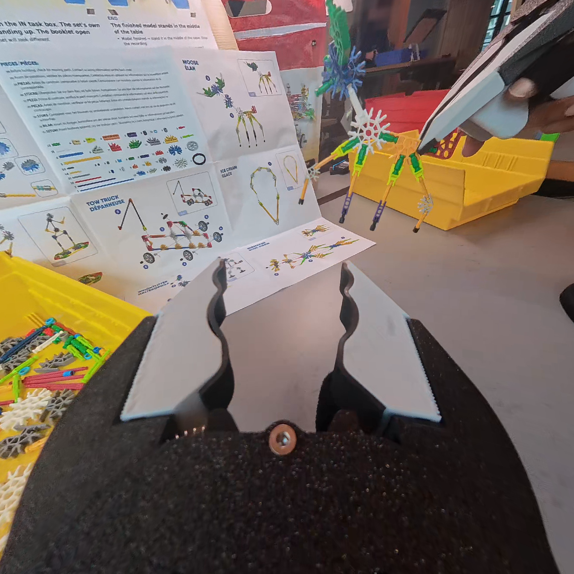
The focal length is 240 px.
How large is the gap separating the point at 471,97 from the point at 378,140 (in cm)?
7.1

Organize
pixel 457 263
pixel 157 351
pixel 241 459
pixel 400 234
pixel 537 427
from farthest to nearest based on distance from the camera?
1. pixel 400 234
2. pixel 457 263
3. pixel 537 427
4. pixel 157 351
5. pixel 241 459

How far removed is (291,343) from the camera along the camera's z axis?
0.876ft

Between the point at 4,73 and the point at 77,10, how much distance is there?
0.123 m

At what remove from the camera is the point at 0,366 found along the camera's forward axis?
267 millimetres

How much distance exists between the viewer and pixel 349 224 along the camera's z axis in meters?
0.470

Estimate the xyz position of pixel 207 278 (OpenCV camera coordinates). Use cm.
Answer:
(-3.7, -0.4, 11.4)

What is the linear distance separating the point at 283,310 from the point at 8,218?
33.3 centimetres

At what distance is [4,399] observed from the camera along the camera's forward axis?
0.788 ft

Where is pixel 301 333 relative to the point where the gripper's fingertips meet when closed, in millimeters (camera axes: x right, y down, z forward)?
(17, 67, 124)

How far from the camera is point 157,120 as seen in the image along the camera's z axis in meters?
0.324

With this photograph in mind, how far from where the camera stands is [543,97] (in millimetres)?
184

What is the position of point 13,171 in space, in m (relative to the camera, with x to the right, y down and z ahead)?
(-0.296, -0.126, 0.261)

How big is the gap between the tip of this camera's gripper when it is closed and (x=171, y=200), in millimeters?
293

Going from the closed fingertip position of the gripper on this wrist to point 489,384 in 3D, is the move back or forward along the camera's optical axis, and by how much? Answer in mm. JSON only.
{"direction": "forward", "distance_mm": 59}

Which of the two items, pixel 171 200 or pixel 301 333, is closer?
pixel 301 333

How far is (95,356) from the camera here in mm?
267

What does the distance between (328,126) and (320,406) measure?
2.152 ft

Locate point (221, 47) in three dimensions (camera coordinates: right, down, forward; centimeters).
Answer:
(-10.3, -38.0, 38.2)

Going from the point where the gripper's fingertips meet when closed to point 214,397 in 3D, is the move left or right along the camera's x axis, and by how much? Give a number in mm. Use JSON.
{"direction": "left", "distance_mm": 21}

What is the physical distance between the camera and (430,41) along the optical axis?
3.486 metres

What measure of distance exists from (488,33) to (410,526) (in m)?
6.175

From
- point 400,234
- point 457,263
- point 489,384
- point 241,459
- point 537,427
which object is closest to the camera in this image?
point 241,459

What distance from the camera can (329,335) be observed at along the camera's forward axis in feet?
0.887

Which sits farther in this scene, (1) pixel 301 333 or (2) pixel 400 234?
(2) pixel 400 234

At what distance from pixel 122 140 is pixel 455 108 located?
36.7cm

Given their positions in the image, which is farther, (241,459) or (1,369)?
(1,369)
